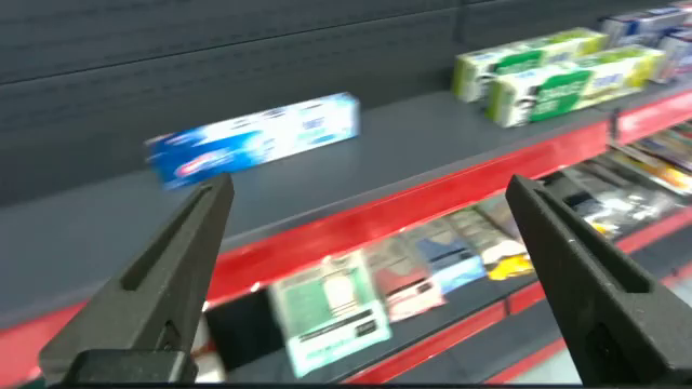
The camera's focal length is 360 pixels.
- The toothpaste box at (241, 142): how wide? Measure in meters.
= 0.050
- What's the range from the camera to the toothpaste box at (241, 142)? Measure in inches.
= 14.0
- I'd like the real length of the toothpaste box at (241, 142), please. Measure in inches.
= 8.2
